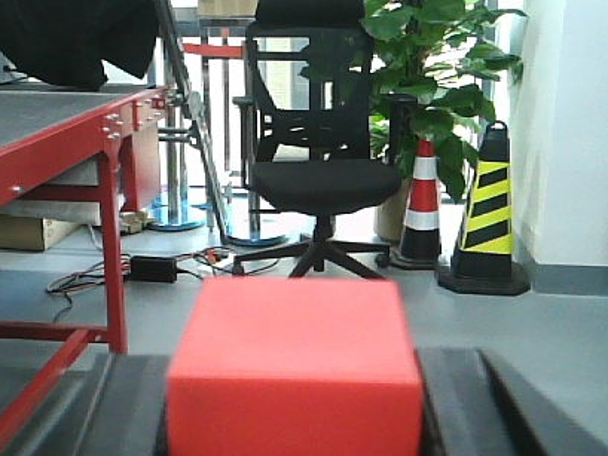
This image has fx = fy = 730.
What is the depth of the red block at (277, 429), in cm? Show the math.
Actual size ≈ 3.1 cm
Endpoints: (168, 429), (418, 429)
Size in pixels = 418 − 168 = 250 px
Depth = focal length × actual size ÷ size in pixels = 730 × 3.1 ÷ 250 = 9.1 cm
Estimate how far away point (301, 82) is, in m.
2.887
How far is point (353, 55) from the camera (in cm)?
284.5
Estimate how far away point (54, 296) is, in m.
2.689
